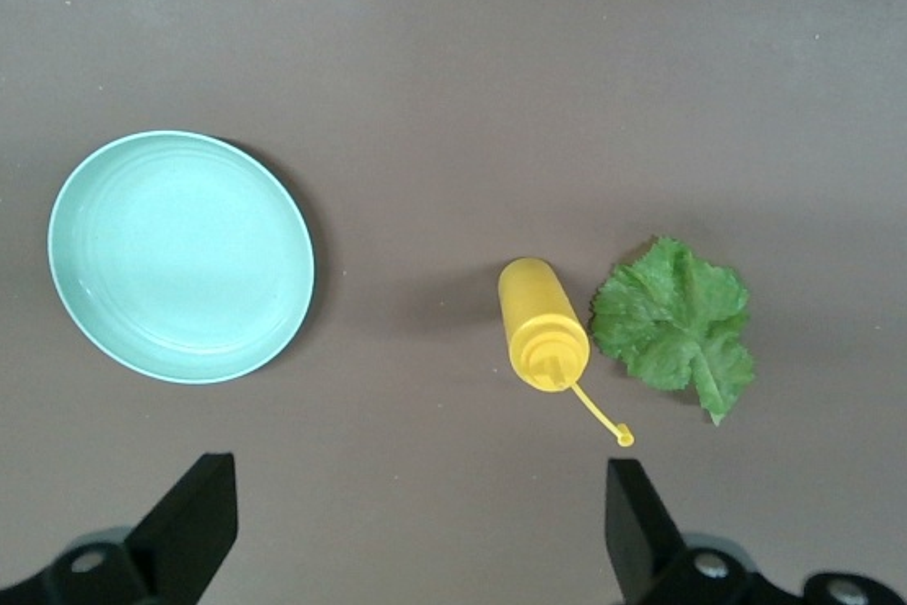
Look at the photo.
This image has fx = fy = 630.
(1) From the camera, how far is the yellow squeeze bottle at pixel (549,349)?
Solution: Estimated at 14.3 inches.
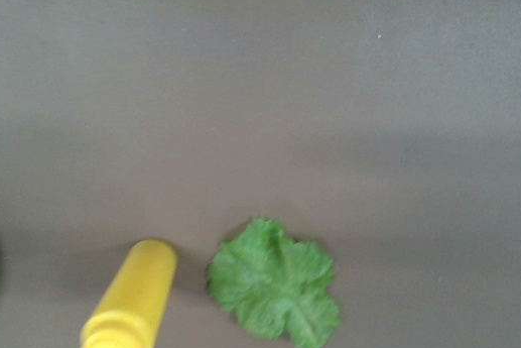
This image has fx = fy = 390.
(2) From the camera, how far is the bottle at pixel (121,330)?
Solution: Estimated at 10.0 inches.
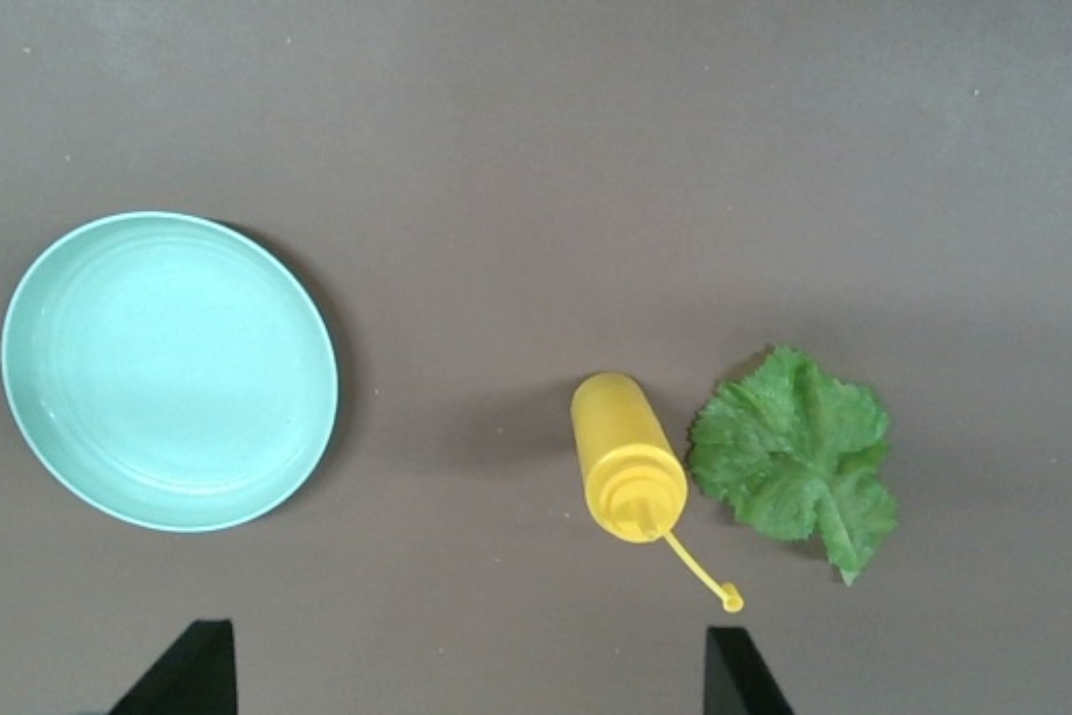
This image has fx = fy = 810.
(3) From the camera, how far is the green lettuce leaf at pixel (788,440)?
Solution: Estimated at 19.8 inches.
